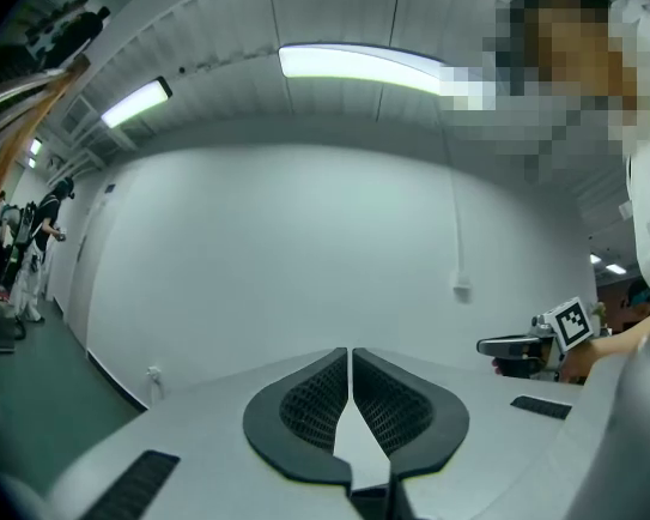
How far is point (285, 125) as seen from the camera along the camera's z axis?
4.274 feet

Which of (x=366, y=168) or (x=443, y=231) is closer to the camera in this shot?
(x=443, y=231)

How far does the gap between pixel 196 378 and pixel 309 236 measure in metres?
1.06

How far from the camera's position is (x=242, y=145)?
128.0 cm

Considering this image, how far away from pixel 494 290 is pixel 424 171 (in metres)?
0.90

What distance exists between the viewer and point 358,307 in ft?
2.86

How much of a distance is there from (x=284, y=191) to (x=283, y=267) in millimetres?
497

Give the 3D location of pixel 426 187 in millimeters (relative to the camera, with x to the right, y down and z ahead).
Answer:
(653, -476, 1018)

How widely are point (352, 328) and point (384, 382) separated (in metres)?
0.82

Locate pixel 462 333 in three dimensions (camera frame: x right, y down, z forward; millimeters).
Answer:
(725, 400, 767)

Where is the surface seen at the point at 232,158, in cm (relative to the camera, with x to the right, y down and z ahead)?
(-73.1, -78.0, 124.5)

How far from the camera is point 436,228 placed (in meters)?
0.94

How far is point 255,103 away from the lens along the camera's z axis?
127.8 cm

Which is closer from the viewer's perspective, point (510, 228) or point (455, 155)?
point (510, 228)

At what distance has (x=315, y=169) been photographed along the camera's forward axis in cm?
112.9

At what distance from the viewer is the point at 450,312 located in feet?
2.65

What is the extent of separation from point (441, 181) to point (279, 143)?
1.21 meters

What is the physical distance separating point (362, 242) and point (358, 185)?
388 mm

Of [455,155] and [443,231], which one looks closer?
[443,231]

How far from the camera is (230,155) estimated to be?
1263mm

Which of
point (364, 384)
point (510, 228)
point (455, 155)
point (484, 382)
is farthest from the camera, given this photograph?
point (455, 155)

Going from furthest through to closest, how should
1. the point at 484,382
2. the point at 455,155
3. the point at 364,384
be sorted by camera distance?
the point at 455,155
the point at 484,382
the point at 364,384

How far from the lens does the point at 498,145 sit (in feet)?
3.34
